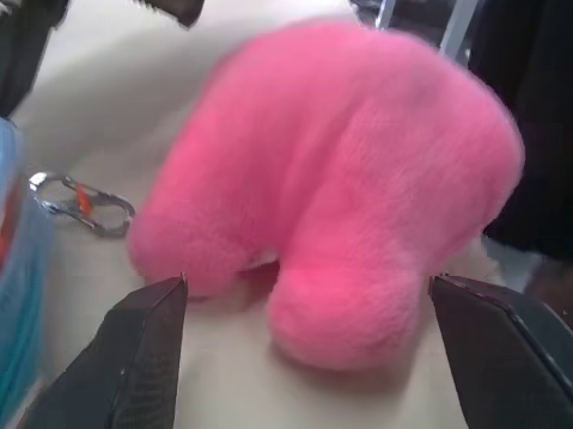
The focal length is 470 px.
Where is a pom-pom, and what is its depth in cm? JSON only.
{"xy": [341, 198], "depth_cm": 10.9}
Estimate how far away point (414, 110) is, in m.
0.109
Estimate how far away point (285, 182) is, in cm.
11.6
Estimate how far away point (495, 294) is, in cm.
8.1
